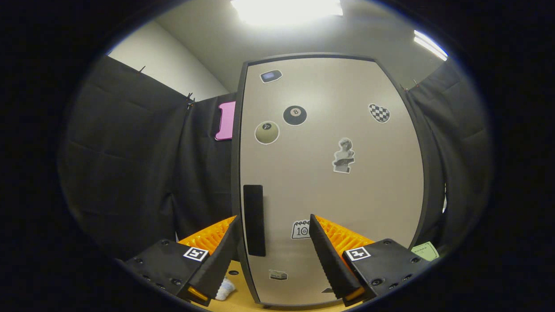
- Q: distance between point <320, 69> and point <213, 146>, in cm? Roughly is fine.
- 76 centimetres
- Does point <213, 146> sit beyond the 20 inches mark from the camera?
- yes
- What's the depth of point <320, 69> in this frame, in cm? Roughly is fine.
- 26 centimetres
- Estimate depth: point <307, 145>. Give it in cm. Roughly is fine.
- 23 centimetres
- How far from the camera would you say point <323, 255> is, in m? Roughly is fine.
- 0.09 metres
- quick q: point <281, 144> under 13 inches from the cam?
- yes
